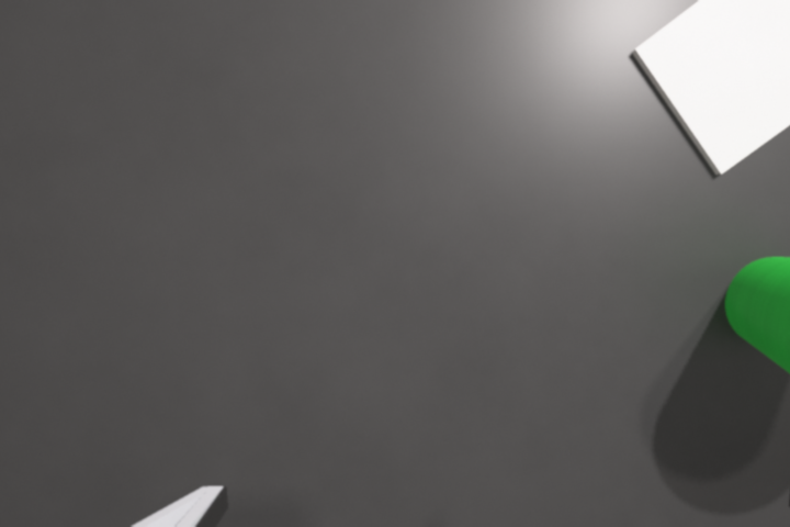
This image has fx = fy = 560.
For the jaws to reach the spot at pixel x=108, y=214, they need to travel 19.7 centimeters to the left, 3.4 centimeters up and 21.2 centimeters forward.
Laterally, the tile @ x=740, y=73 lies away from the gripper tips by 13.6 centimeters to the right.
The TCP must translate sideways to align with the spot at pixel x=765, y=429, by 16.5 centimeters to the right.
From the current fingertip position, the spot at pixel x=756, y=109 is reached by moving 14.6 centimeters to the right, 8.9 centimeters up and 20.2 centimeters forward.
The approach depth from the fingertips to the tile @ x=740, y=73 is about 20.3 centimeters.
